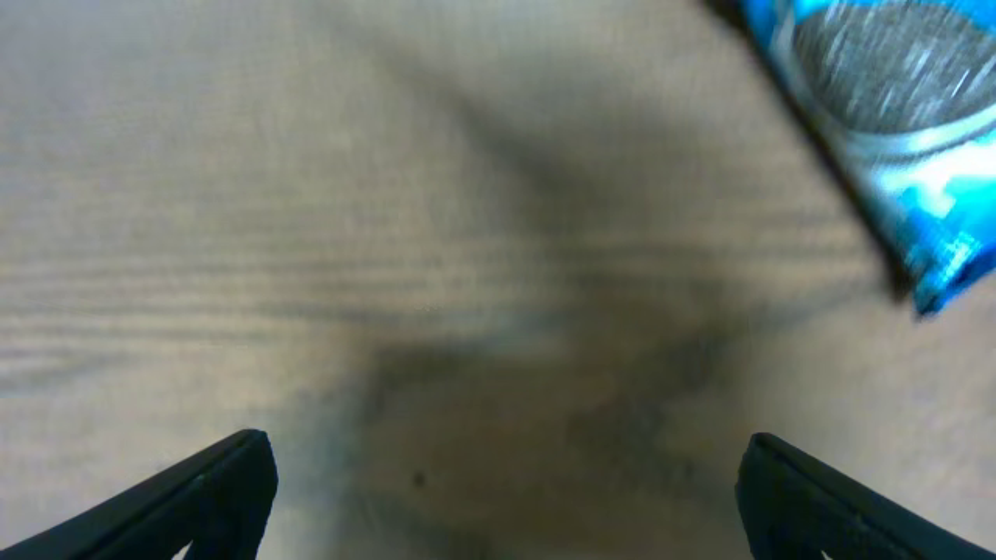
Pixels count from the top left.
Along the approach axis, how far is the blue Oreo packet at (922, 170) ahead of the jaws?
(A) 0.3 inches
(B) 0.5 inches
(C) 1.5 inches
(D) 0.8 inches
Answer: C
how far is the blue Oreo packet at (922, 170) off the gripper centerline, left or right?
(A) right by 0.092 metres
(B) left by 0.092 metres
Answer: A
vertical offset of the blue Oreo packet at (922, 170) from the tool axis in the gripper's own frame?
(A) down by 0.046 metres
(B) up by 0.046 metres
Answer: B
